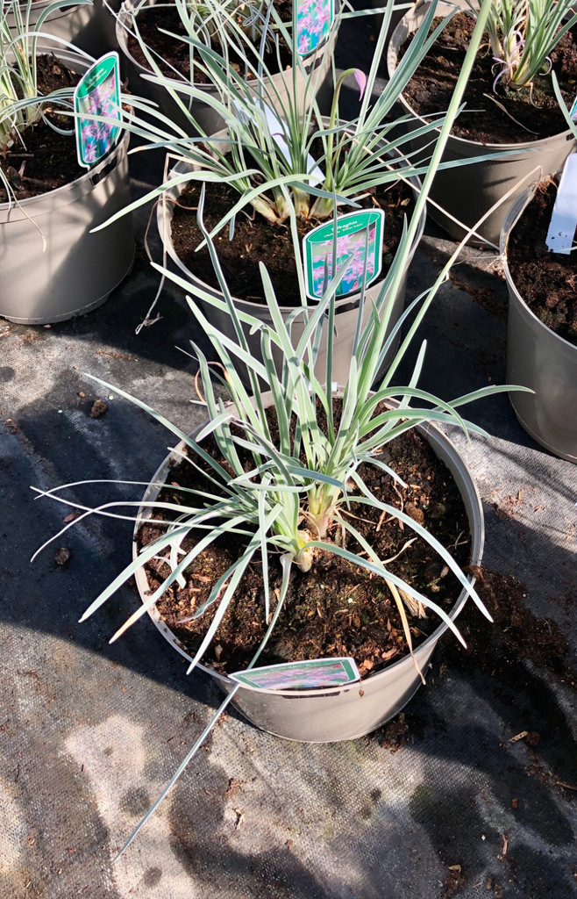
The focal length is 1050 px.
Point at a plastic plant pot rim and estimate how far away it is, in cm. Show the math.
Location: (320, 692)
Edges: (143, 600), (482, 533)
Size in the image = √((482 − 143)² + (600 − 533)²) = 346 px
Physical size ≈ 18.5 cm
Distance from the camera = focal length × physical size ÷ size in the image = 1050 × 18.5 ÷ 346 = 56.1 cm
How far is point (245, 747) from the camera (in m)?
0.632
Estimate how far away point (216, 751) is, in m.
0.633
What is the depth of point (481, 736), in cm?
62.3
